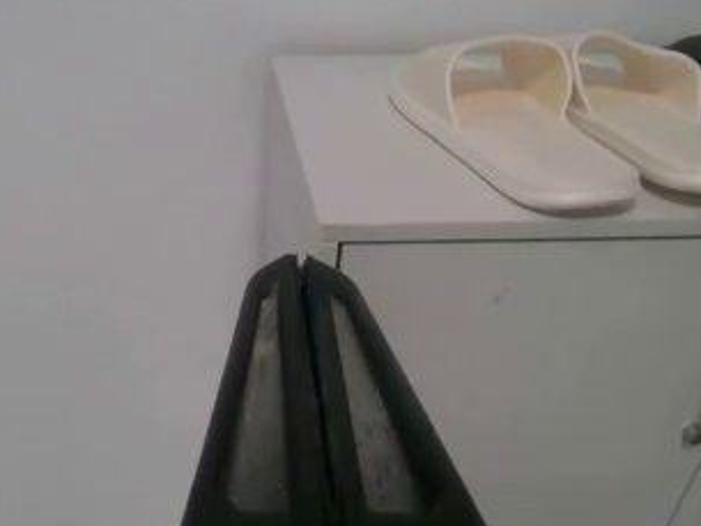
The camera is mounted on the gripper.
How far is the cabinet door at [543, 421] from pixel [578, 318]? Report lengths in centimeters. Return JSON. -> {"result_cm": 6.5}
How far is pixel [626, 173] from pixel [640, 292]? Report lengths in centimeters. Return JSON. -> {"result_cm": 5.7}
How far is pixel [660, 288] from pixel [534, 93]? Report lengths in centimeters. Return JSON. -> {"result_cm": 12.5}
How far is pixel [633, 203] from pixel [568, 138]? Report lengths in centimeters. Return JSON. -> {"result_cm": 4.6}
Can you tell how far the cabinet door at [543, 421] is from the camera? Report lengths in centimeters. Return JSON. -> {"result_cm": 39.7}
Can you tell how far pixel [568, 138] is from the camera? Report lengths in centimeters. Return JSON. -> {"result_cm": 37.7}
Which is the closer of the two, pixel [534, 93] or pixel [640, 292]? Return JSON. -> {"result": "pixel [640, 292]"}
